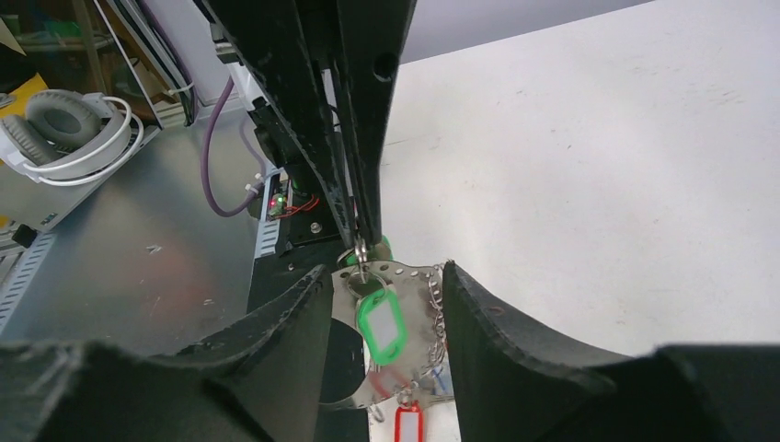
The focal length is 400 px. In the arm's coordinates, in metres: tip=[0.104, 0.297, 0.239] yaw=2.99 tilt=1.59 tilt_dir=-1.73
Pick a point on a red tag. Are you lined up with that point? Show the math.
Red tag: pixel (407, 414)
Going straight down, the gripper lands at: (410, 328)
Gap right in the image ≈ -0.034 m
Gap up in the image ≈ 0.010 m (measured in the arm's xy plane; from this camera angle, the point appears below the landing spot)
Image right, in the arm's axes = (cos(yaw), sin(yaw)) = (cos(2.99), sin(2.99)) = (-0.989, 0.151)
Image up, in the arm's axes = (-sin(yaw), cos(yaw)) = (-0.151, -0.989)
Move = gap right · image right + gap up · image up = -0.034 · (-0.989, 0.151) + 0.010 · (-0.151, -0.989) = (0.032, -0.015) m
Goal = tip + move = (0.104, 0.297) + (0.032, -0.015) = (0.136, 0.282) m
Length of the move = √(0.032² + (-0.015)²) = 0.035 m
Lined up (within 0.02 m)? 0.035 ≥ 0.02, so no
